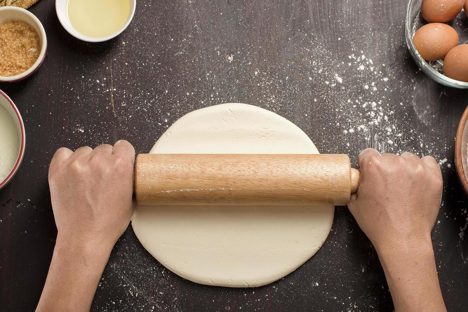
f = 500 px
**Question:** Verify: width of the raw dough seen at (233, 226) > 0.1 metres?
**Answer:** Yes.

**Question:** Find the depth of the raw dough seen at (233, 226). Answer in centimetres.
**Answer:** 56.9 centimetres.

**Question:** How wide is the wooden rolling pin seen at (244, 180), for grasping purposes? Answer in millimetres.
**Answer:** 51 millimetres.

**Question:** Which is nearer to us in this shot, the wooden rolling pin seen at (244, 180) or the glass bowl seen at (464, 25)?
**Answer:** The wooden rolling pin.

